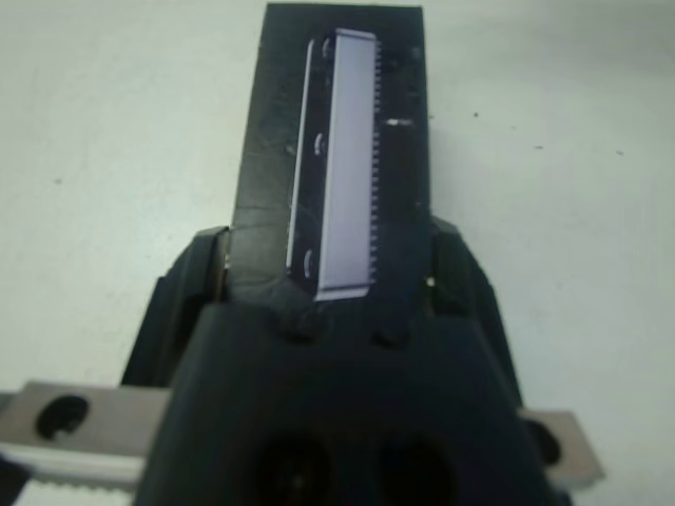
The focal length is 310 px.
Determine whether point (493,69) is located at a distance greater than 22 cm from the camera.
No
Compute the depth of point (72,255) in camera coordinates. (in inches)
About 5.4 in from the camera.
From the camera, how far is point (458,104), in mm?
160 mm, roughly.
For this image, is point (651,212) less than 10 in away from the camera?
Yes
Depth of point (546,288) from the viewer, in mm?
I'd estimate 127 mm.
